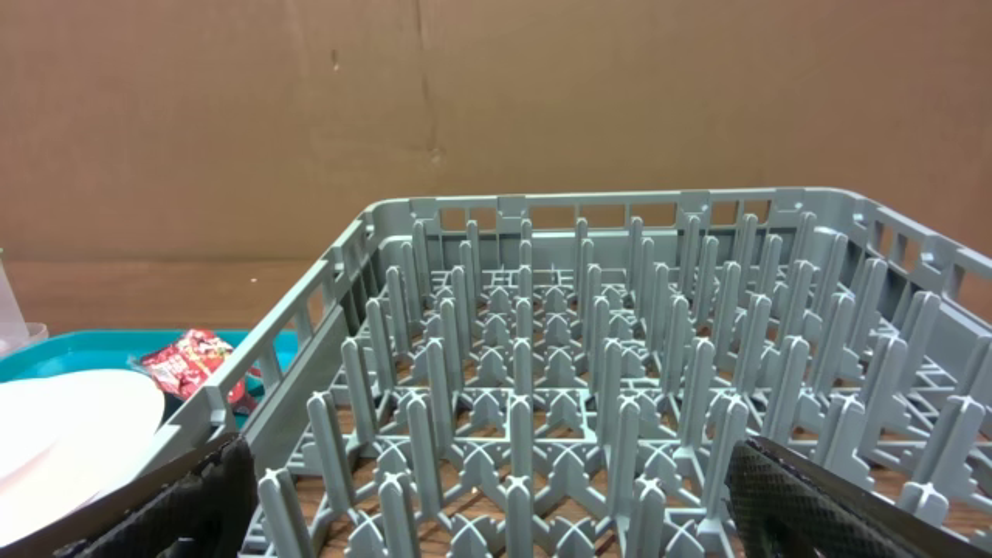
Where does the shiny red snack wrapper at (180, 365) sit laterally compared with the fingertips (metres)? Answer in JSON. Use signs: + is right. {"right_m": -0.256}
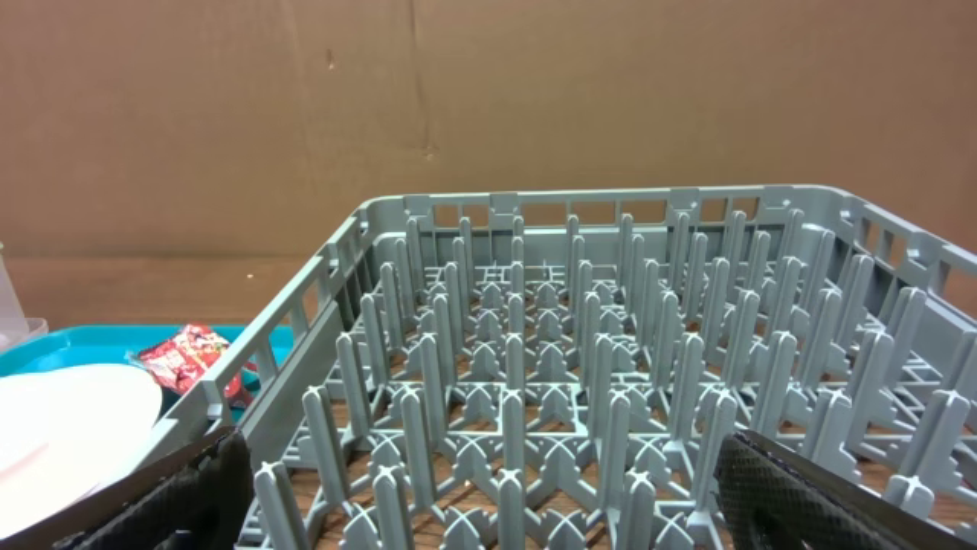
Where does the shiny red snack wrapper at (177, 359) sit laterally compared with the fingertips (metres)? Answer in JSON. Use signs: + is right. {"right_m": -0.256}
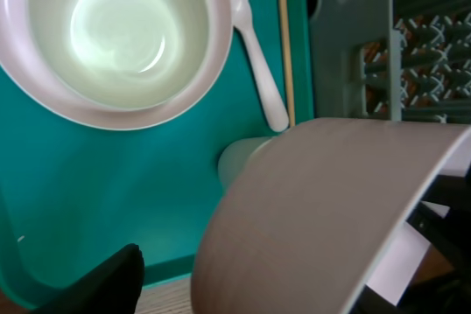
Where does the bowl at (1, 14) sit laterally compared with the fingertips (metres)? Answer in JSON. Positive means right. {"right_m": -0.157}
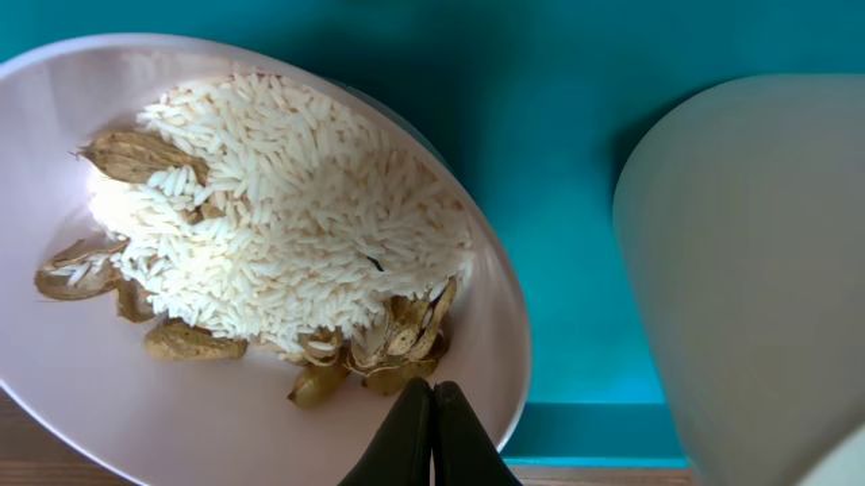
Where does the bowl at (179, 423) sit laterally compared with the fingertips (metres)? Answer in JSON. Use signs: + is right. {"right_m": -0.071}
